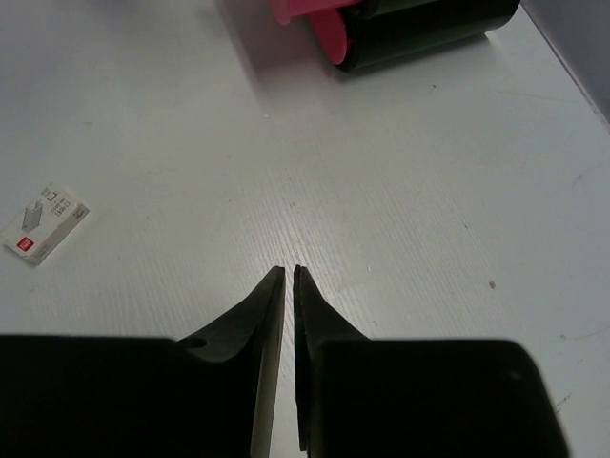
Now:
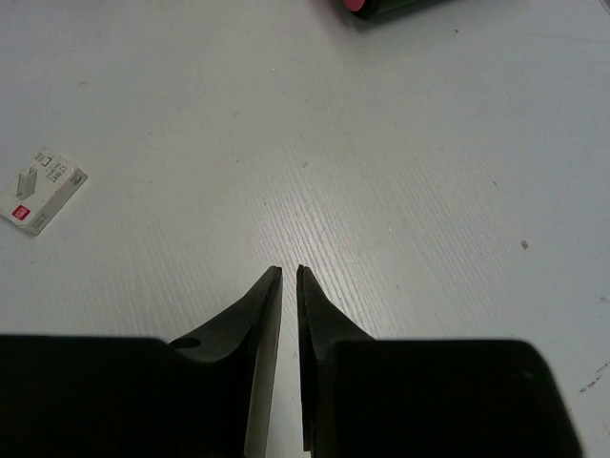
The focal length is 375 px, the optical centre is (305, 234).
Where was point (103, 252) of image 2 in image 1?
[100, 283]
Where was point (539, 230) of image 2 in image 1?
[506, 271]
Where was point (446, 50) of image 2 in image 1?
[424, 103]
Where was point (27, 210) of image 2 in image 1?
[31, 242]
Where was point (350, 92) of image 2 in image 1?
[335, 139]
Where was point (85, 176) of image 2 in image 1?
[86, 211]
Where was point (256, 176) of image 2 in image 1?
[247, 214]
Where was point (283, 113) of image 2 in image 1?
[273, 156]
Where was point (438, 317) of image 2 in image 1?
hidden
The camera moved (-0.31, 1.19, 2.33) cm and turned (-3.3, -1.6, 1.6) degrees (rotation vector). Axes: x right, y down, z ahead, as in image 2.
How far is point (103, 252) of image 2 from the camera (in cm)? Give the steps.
Same point in image 1: (100, 283)
Lens distortion: small
Without the rotation = (100, 283) rotated by (3.3, 1.6, -1.6) degrees = (116, 266)
Disparity in y = 266 − 252 = 14 px
Pixels from centre = 266 − 234 = 32 px
Depth = (focal length × move down − pixels from centre × move ahead) ÷ disparity = (375 × 1.19 − 32 × 2.33) ÷ 14 = (446.25 − 74.56) ÷ 14 = 371.69 ÷ 14 = 26.5 cm
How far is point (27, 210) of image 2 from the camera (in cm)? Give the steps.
Same point in image 1: (31, 242)
Lens distortion: small
Without the rotation = (31, 242) rotated by (3.3, 1.6, -1.6) degrees = (47, 228)
Disparity in x = 47 − 27 = 20 px
Pixels from centre = 47 − 305 = -258 px
Depth = (focal length × move right − pixels from centre × move ahead) ÷ disparity = (375 × (-0.31) − (-258) × 2.33) ÷ 20 = (-116.25 − (-601.14)) ÷ 20 = 484.89 ÷ 20 = 24.2 cm
